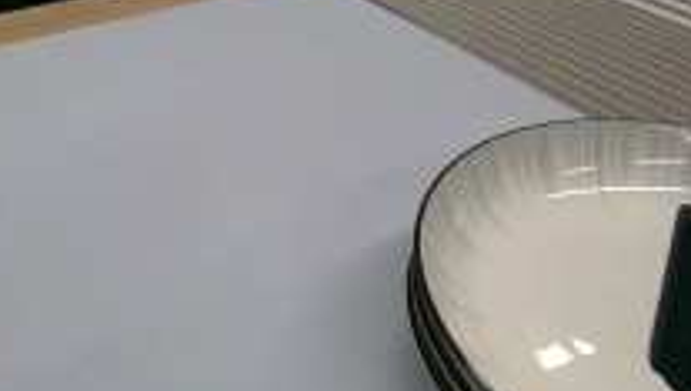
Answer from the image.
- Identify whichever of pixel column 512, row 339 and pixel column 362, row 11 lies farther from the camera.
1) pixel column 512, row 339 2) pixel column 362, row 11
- 2
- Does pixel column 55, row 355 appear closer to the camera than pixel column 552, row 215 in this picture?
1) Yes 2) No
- 1
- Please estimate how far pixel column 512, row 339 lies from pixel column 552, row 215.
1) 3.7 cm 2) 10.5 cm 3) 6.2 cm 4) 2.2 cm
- 3
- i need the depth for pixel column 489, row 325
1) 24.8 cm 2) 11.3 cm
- 1
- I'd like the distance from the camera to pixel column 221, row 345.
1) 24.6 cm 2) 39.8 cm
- 1
